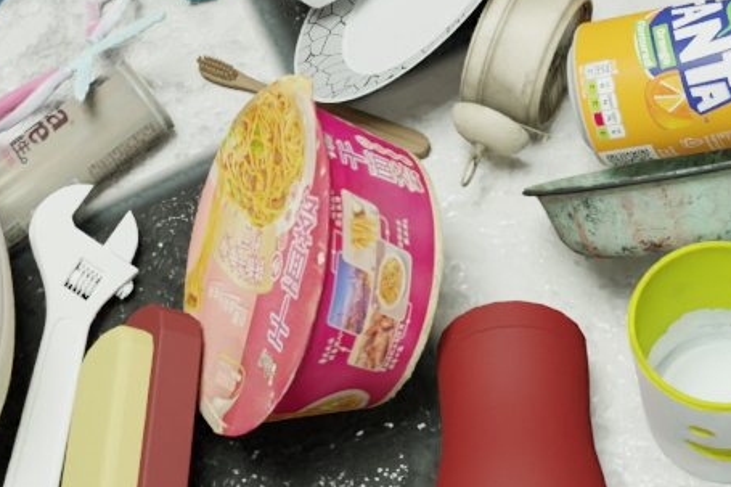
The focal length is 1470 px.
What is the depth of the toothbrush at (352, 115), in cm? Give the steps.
Edges: (197, 63), (430, 148)
Actual size across the line of sight ≈ 15.1 cm
Size in the image = √((430 - 197)² + (148 - 63)²) = 248 px
Distance from the camera = focal length · actual size / size in the image = 1470 · 15.1 / 248 = 89.5 cm
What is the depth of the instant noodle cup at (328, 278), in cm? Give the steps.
Edges: (303, 75), (303, 417)
Actual size across the line of sight ≈ 17.6 cm
Size in the image = 417 - 75 = 342 px
Distance from the camera = focal length · actual size / size in the image = 1470 · 17.6 / 342 = 75.6 cm
